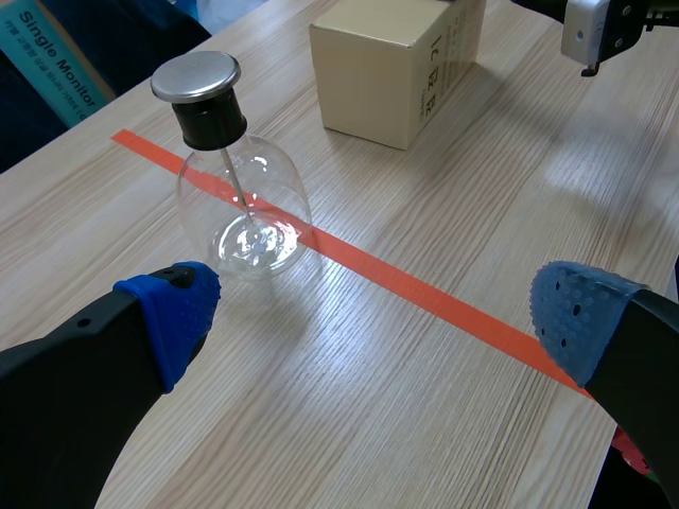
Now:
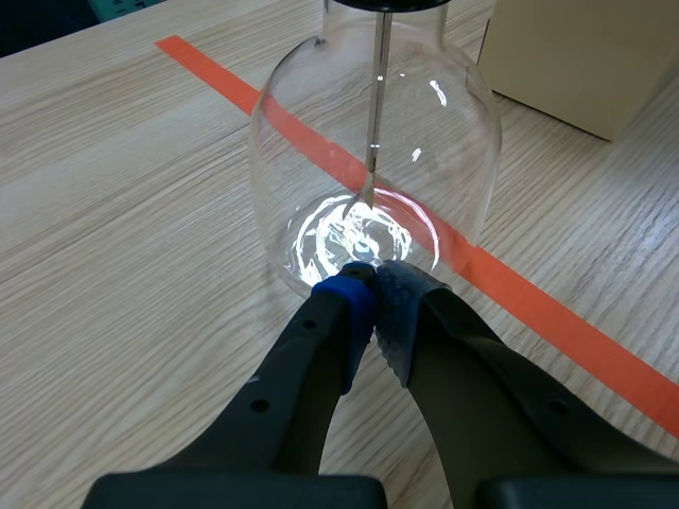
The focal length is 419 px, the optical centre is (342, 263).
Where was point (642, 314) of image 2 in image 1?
[410, 249]
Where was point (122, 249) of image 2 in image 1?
[122, 275]
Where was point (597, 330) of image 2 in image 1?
[385, 262]
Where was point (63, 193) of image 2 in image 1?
[78, 251]
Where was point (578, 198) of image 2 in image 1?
[382, 190]
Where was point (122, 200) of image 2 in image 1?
[115, 247]
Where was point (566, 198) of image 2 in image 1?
[375, 192]
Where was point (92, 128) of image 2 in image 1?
[85, 206]
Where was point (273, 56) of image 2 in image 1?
hidden
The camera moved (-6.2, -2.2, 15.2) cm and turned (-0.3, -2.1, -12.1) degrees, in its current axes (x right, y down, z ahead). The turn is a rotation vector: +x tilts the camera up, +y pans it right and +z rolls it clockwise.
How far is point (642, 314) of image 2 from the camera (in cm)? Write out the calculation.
Match in image 1: (410, 249)
Lens distortion: small
With the camera's turn undone = (410, 249) rotated by (0.3, 2.1, 12.1) degrees = (427, 263)
Disparity in x = 427 - 642 = -215 px
Pixels from centre = 427 - 342 = 85 px
Depth = (focal length × move right - pixels from centre × move ahead) / disparity = (419 × (-6.2) - 85 × 15.2) / (-215) = (-2597.8 - 1292) / (-215) = -3889.8 / (-215) = 18.1 cm
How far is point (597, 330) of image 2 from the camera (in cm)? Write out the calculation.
Match in image 1: (385, 262)
Lens distortion: small
With the camera's turn undone = (385, 262) rotated by (0.3, 2.1, 12.1) degrees = (400, 271)
Disparity in x = 400 - 597 = -197 px
Pixels from centre = 400 - 342 = 58 px
Depth = (focal length × move right - pixels from centre × move ahead) / disparity = (419 × (-6.2) - 58 × 15.2) / (-197) = (-2597.8 - 881.6) / (-197) = -3479.4 / (-197) = 17.7 cm
